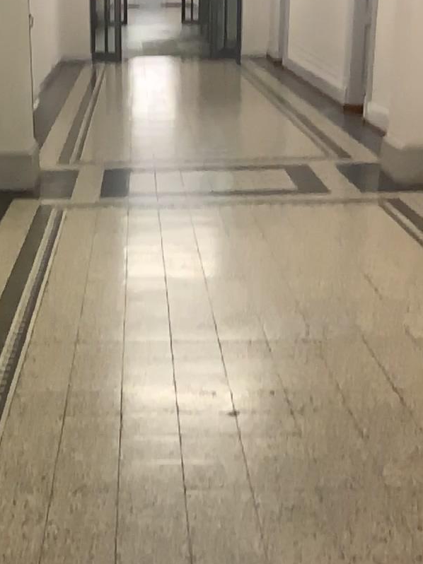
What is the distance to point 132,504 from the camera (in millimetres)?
3362

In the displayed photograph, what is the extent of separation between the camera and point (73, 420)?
13.1 ft

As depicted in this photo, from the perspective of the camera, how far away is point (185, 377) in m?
4.42

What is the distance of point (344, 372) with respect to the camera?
4.49m

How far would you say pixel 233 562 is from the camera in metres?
3.02

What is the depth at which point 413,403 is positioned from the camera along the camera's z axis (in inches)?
165

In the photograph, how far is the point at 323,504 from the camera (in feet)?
11.1
